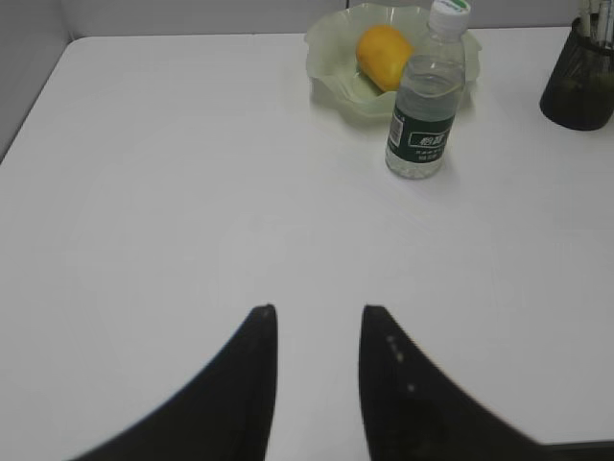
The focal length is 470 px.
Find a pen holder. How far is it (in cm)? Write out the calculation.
Pixel: (577, 101)
Edges: (567, 127), (601, 47)
Size in the image = sqrt((601 - 567)^2 + (127 - 47)^2) = 87 px
True size ≈ 9.2 cm
Depth = focal length * true size / size in the image = 470 * 9.2 / 87 = 49.7 cm
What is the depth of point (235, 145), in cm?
51.8
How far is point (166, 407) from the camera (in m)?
0.075
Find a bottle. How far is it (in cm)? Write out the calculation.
Pixel: (432, 86)
Edges: (401, 78), (461, 96)
Size in the image = sqrt((461 - 401)^2 + (96 - 78)^2) = 63 px
True size ≈ 5.5 cm
Depth = focal length * true size / size in the image = 470 * 5.5 / 63 = 41.0 cm
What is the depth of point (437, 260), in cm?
41.6
